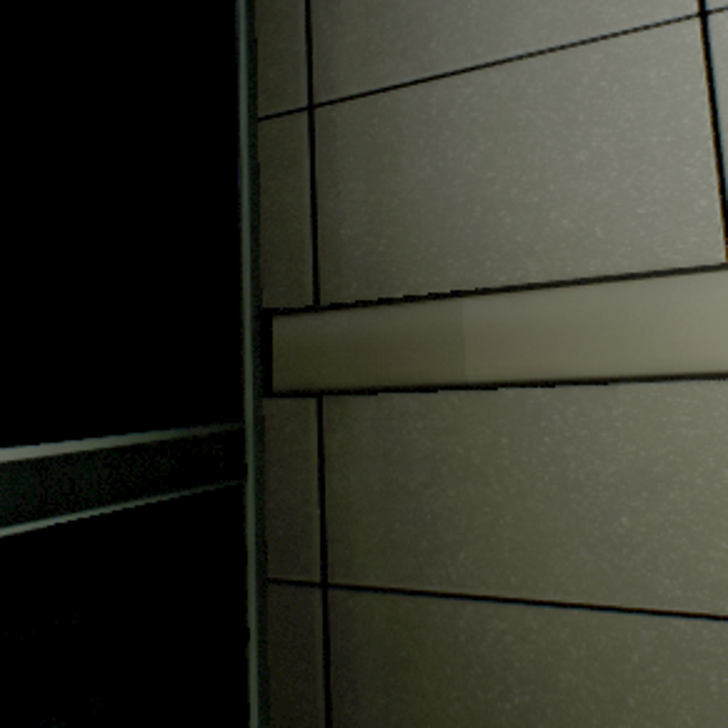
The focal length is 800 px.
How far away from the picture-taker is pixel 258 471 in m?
1.73

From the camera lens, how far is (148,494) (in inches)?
59.2

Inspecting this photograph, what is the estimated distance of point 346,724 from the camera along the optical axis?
1.65 metres

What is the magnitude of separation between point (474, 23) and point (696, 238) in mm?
602

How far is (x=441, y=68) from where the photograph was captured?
4.94 feet

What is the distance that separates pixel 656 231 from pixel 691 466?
387mm

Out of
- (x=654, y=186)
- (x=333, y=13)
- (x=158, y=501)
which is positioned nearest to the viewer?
(x=654, y=186)

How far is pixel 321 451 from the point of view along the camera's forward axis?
1.67 meters

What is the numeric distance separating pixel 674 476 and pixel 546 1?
87 cm

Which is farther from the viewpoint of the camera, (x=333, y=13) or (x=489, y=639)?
(x=333, y=13)

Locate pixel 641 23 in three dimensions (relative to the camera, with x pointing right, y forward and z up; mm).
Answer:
(491, 1296, 598)

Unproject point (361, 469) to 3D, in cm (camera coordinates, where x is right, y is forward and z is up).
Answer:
(0, 162, -19)

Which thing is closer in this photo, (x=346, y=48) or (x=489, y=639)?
(x=489, y=639)

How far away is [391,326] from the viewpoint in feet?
5.01

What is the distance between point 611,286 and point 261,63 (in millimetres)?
958

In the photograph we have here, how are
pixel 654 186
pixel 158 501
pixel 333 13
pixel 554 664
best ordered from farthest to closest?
1. pixel 333 13
2. pixel 158 501
3. pixel 554 664
4. pixel 654 186

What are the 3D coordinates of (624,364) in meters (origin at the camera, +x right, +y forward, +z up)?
(0.43, 1.29, 0.01)

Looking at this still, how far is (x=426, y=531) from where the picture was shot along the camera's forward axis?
1.55 meters

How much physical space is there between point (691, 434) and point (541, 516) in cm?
30

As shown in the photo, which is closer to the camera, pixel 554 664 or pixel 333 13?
pixel 554 664

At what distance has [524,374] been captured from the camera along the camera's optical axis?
1.39 meters

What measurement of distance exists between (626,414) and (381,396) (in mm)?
479

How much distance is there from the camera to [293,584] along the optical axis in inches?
67.4
